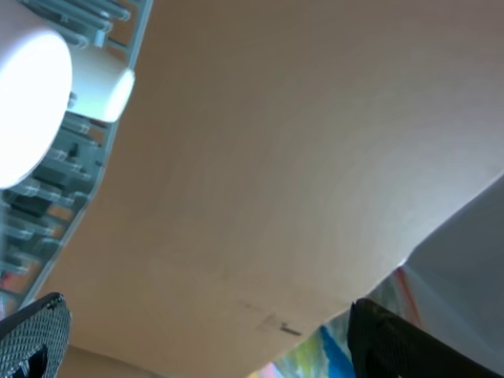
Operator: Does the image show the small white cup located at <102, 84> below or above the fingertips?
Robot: above
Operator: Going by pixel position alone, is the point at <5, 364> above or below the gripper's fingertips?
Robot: below
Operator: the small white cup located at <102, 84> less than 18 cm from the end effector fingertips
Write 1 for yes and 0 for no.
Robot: 0
